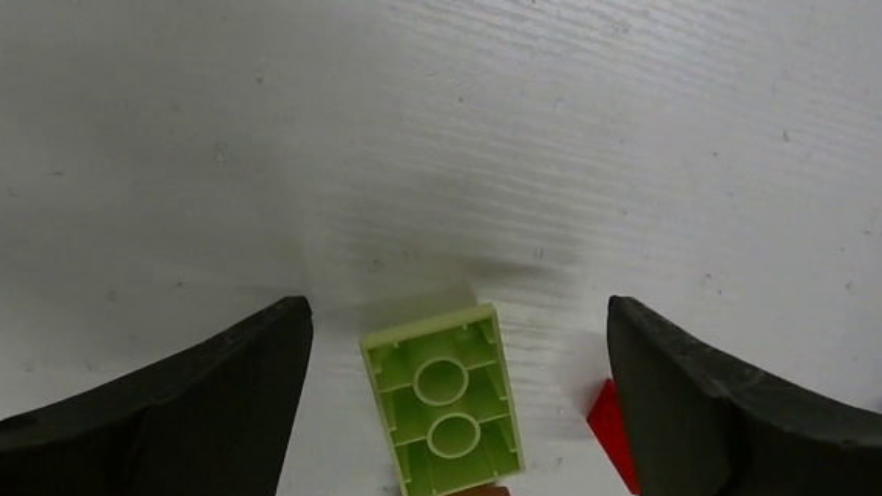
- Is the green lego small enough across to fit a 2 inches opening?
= yep
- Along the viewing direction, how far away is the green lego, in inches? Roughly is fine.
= 6
